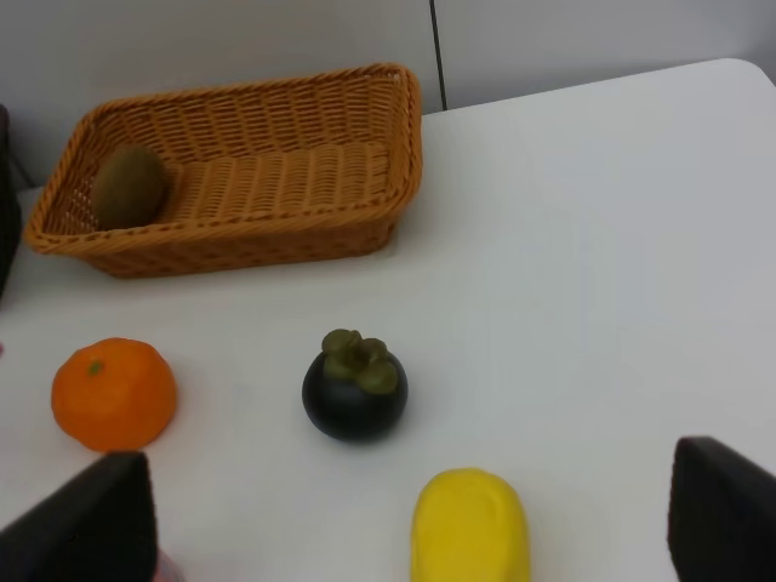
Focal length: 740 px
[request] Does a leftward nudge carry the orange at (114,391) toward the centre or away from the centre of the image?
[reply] Away from the centre.
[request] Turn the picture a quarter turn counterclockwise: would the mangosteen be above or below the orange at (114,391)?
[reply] Above.
